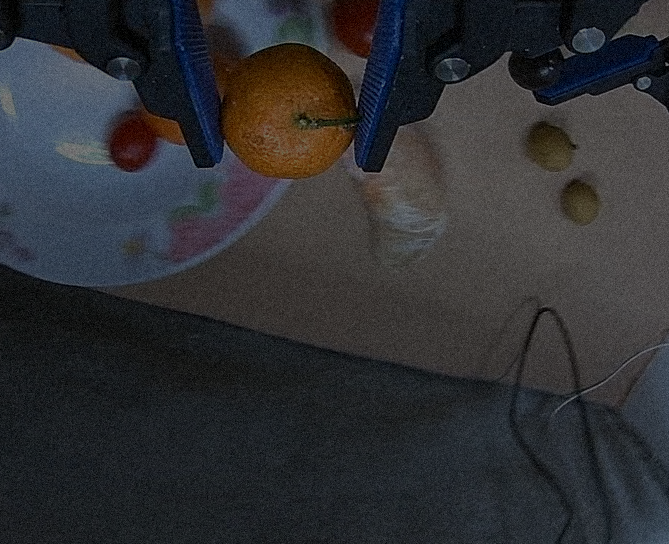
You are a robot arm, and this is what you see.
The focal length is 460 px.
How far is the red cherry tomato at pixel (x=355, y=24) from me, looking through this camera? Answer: 17 centimetres.
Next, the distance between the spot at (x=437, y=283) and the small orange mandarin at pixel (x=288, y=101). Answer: 20 centimetres.
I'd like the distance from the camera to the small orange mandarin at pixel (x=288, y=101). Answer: 10 centimetres.
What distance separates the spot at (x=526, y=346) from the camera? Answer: 34 centimetres.
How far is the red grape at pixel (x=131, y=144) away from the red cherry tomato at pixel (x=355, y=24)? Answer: 10 centimetres.
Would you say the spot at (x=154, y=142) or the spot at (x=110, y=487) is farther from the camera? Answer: The spot at (x=154, y=142).
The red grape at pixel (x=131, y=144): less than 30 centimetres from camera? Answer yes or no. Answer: Yes.
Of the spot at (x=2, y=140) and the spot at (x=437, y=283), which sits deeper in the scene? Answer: The spot at (x=437, y=283).
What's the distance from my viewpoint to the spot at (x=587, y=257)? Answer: 31 centimetres.
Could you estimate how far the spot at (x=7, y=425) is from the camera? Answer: 13 centimetres.
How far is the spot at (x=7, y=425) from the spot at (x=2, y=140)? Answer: 12 centimetres.
